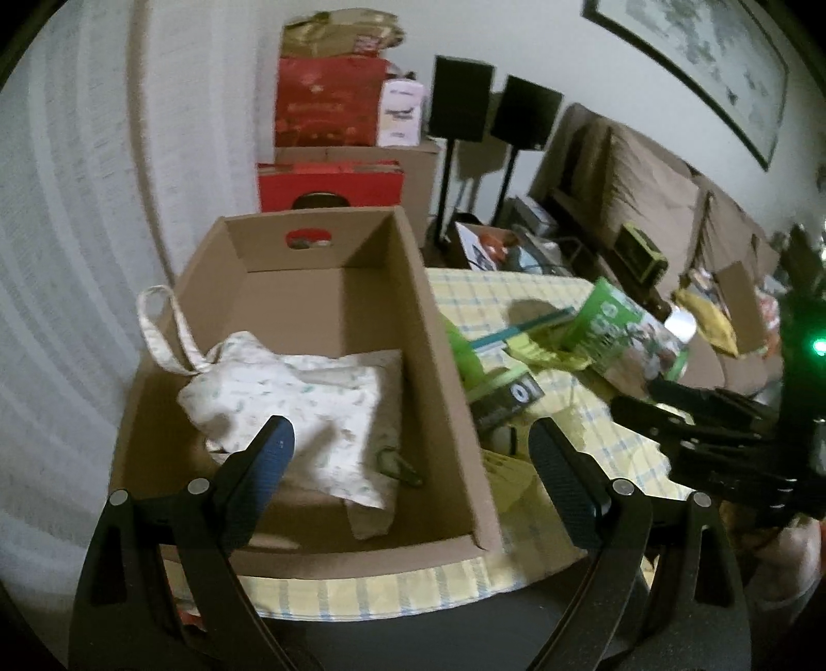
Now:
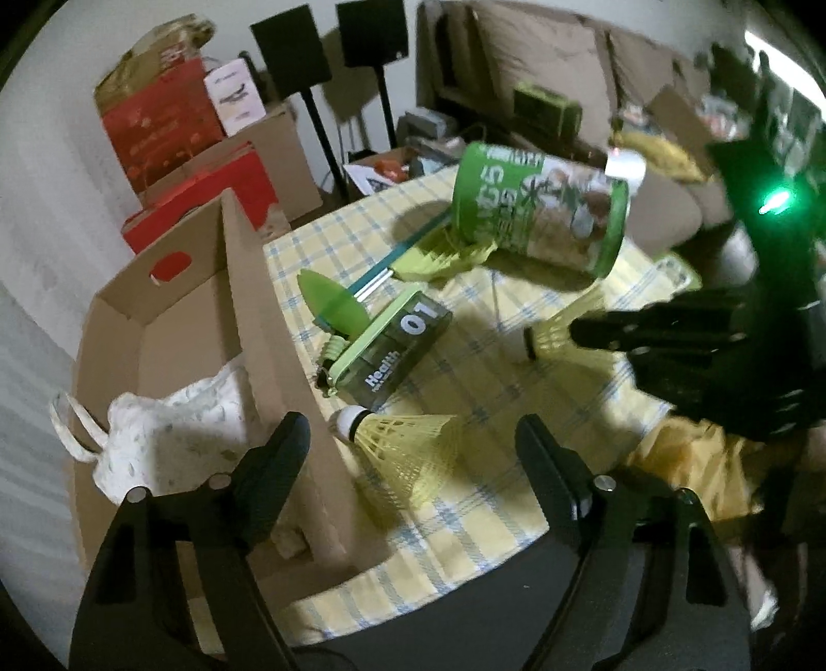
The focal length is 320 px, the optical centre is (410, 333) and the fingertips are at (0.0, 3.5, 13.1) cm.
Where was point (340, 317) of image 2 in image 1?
[461, 362]
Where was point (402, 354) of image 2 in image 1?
[507, 411]
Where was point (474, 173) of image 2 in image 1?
[597, 302]
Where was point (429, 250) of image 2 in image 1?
[534, 340]
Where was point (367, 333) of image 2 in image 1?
[486, 385]
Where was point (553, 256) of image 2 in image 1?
[621, 384]
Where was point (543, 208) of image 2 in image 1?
[631, 348]
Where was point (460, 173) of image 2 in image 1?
[589, 299]
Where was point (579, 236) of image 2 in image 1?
[646, 377]
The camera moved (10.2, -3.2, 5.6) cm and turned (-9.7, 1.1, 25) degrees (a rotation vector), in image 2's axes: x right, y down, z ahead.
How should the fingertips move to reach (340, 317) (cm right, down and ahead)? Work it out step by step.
Match in image 1: (461, 362)
Lens distortion: small
Corrected for the turn = (461, 362) rotated by (9.7, -1.1, -25) degrees = (451, 286)
Disparity in x = 451 - 340 = 111 px
Pixels from centre = 451 - 410 = 41 px
Depth = (focal length · move right - pixels from centre · move ahead) / disparity = (320 · 10.2 - 41 · 5.6) / 111 = (3264 - 229.6) / 111 = 3034.4 / 111 = 27.3 cm
Right of the camera = (x - centre x) · depth / focal length = (340 - 410) · 27.3 / 320 = -6.0 cm
Down from the camera = (y - centre y) · depth / focal length = (317 - 333) · 27.3 / 320 = -1.4 cm
From the fingertips = (right, down, depth) - fingertips = (-6.0, -1.4, 27.3) - (0.0, 3.5, 13.1) = (-6.0, -4.9, 14.2) cm
Would closing now pinch that exact spot? no
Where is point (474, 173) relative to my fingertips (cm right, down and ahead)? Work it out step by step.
Match in image 1: (597, 302)
Lens distortion: too large to triangulate
Depth ≈ 23.6 cm
Right of the camera ≈ 5.2 cm
Down from the camera ≈ -13.2 cm
From the fingertips = (right, down, depth) - fingertips = (5.2, -13.2, 23.6) - (0.0, 3.5, 13.1) = (5.2, -16.7, 10.5) cm
Would closing now pinch that exact spot? no
